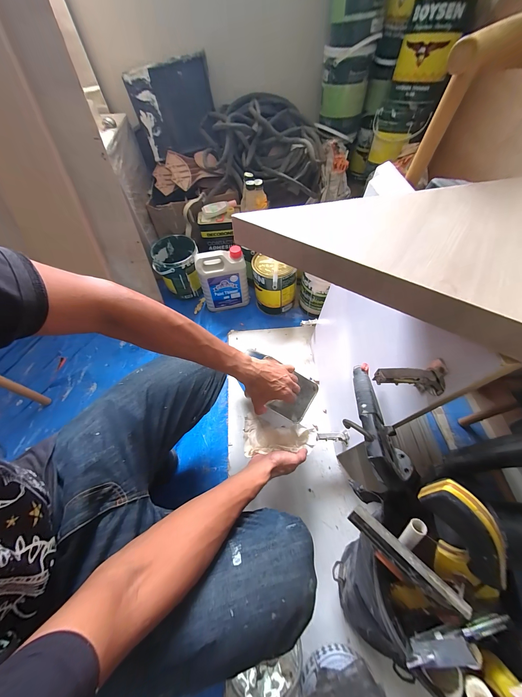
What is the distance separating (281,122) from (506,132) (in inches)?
27.24

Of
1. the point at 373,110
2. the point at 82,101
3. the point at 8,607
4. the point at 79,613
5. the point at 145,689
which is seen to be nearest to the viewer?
the point at 79,613

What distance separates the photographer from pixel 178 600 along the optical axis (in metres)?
0.277

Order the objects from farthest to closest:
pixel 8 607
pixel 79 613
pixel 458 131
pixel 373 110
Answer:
pixel 373 110, pixel 458 131, pixel 8 607, pixel 79 613

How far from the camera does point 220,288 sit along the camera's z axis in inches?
34.69

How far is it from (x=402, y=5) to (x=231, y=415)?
55.21 inches

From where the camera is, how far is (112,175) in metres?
0.750

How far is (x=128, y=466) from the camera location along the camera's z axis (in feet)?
1.314

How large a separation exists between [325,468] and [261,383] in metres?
0.376

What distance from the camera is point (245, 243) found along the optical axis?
1.058 ft

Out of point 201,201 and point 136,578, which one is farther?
point 201,201

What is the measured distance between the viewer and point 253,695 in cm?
45.5

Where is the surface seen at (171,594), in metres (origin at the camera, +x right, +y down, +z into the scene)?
(-0.100, 0.277, 0.267)

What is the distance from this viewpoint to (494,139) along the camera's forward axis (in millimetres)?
651

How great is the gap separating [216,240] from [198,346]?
2.402 ft

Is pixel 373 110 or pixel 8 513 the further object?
pixel 373 110

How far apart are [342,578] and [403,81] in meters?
1.395

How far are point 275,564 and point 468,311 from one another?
391 mm

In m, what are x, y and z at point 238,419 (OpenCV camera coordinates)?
(-0.071, 0.223, 0.744)

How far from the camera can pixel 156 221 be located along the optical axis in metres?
0.985

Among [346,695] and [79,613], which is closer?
[79,613]

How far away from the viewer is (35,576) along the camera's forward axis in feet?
0.806

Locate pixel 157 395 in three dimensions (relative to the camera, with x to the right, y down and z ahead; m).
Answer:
(-0.198, 0.090, 0.453)
